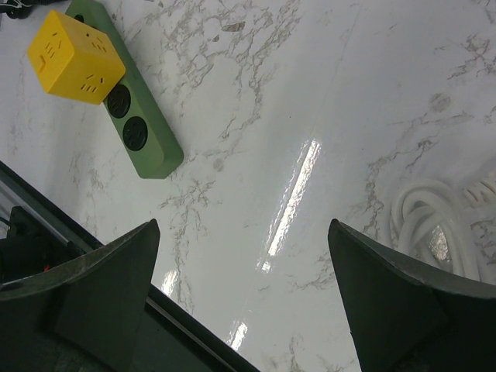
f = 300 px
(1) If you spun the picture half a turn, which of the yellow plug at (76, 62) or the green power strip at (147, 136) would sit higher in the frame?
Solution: the green power strip
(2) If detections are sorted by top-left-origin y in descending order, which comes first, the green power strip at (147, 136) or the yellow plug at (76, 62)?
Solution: the green power strip
